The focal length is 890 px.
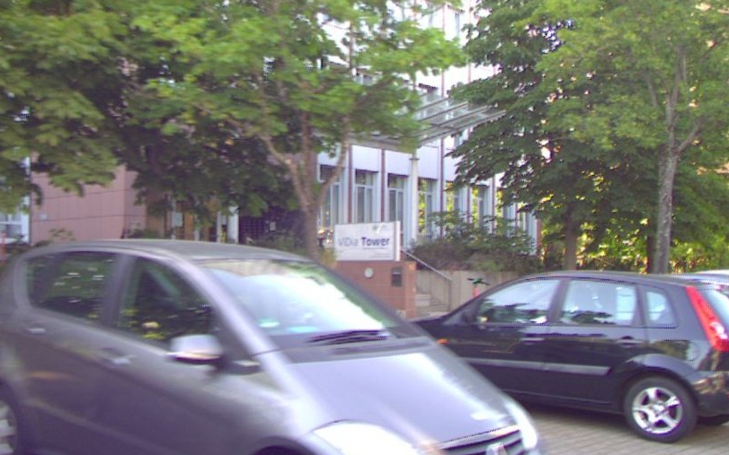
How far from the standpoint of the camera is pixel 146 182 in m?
16.0

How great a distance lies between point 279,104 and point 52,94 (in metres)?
4.51

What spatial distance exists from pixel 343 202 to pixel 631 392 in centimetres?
2359

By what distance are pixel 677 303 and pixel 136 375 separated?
5536 millimetres

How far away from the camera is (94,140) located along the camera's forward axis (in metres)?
14.1

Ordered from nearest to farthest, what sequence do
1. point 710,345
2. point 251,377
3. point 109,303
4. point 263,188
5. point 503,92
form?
point 251,377
point 109,303
point 710,345
point 263,188
point 503,92

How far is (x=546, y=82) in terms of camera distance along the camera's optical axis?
85.5ft

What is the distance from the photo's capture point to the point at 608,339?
872 cm

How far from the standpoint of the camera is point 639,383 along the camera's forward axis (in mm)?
8589

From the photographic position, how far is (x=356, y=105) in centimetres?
1410

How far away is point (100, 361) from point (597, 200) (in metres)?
27.3

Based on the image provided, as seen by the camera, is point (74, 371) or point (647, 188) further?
point (647, 188)

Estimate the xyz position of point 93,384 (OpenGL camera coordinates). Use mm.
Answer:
(-1563, -876, -4967)

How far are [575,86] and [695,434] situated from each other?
18.8 meters

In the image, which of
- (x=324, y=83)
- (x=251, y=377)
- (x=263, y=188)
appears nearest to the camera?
(x=251, y=377)

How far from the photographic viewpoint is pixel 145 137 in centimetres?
1480

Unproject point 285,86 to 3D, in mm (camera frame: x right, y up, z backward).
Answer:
(-1212, 2024, -13393)

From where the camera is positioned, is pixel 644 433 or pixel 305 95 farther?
pixel 305 95

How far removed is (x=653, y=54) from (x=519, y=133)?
8040 millimetres

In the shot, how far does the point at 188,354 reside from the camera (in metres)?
4.40

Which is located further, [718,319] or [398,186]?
[398,186]

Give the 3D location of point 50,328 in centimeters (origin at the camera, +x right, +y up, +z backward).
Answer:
(-194, -60, -529)

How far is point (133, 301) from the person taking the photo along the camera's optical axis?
4995mm
